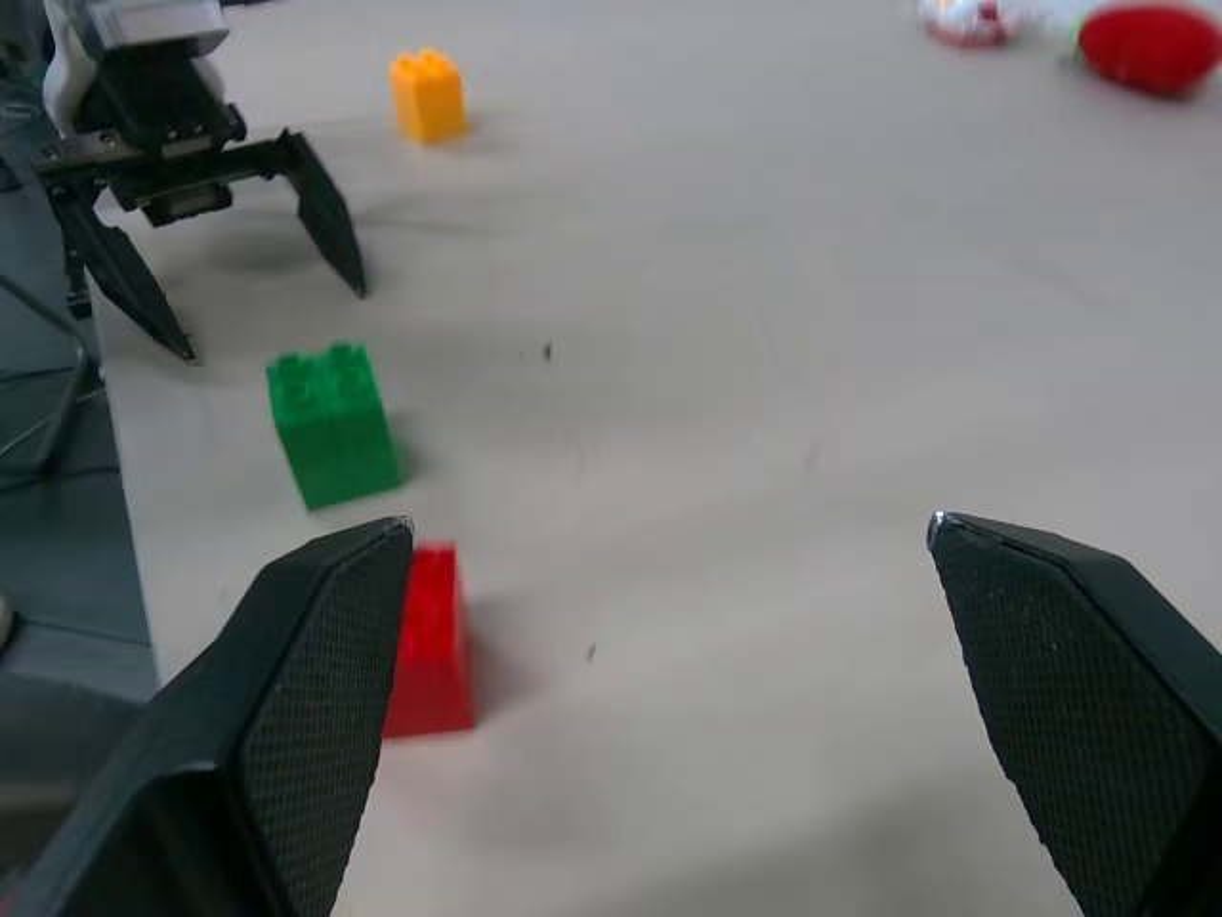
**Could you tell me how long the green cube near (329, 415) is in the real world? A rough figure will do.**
Roughly 5cm at its longest.

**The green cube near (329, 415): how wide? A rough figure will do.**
It measures about 3cm.

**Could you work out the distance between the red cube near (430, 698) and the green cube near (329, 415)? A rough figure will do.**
Around 9cm, point to point.

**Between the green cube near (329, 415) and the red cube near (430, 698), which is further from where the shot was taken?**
The green cube, by depth.

